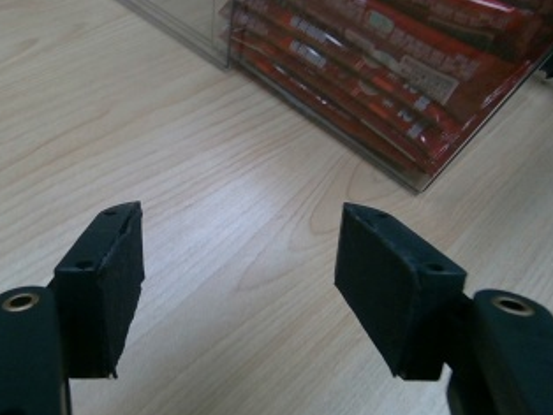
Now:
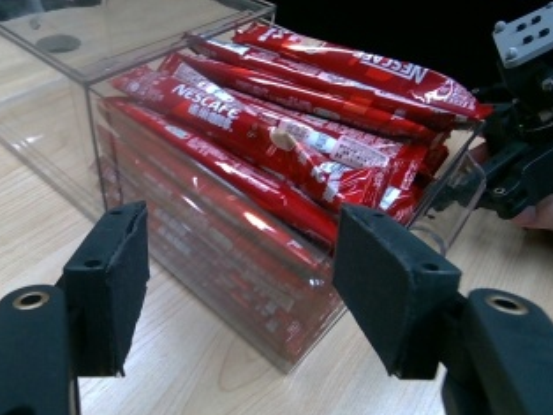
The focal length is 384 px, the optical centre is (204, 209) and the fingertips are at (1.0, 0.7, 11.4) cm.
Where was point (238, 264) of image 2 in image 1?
[391, 55]
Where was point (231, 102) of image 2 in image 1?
out of view
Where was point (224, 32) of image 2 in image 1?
out of view
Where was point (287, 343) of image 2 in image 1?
[433, 149]
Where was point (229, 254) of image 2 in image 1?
[385, 40]
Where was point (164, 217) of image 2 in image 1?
[302, 25]
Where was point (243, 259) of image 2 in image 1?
[403, 42]
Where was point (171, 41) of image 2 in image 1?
out of view
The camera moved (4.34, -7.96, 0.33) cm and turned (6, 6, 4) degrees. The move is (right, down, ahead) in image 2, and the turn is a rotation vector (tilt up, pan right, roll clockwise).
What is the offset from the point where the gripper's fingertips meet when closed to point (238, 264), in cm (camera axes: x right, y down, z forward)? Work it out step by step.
In image 1: (391, 55)
Lens distortion: small
Corrected for the turn = (391, 55) rotated by (-6, -6, -4) degrees = (329, 95)
Shift in y = 95 - 264 = -169 px
Pixels from centre = 95 - 209 = -114 px
Depth = (focal length · move down - pixels from centre · move ahead) / shift = (384 · (-7.96) - (-114) · 0.33) / (-169) = (-3056.64 - (-37.62)) / (-169) = -3019.02 / (-169) = 17.9 cm
Right of the camera = (x - centre x) · depth / focal length = (238 - 204) · 17.9 / 384 = 1.6 cm
Down from the camera = (y - centre y) · depth / focal length = (264 - 209) · 17.9 / 384 = 2.6 cm
Offset = (right, down, depth) - fingertips = (1.6, 2.6, 17.9) - (1.0, 0.7, 11.4) = (0.6, 1.9, 6.5) cm
Between the fingers? no
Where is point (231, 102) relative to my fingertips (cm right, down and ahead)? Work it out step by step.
In image 1: out of view, so can't triangulate
Depth by eye ≈ 19.3 cm
Right of the camera = (x - centre x) · depth / focal length = (231 - 204) · 19.3 / 384 = 1.4 cm
Down from the camera = (y - centre y) · depth / focal length = (102 - 209) · 19.3 / 384 = -5.4 cm
Offset = (right, down, depth) - fingertips = (1.4, -5.4, 19.3) - (1.0, 0.7, 11.4) = (0.4, -6.1, 7.9) cm
Between the fingers? no
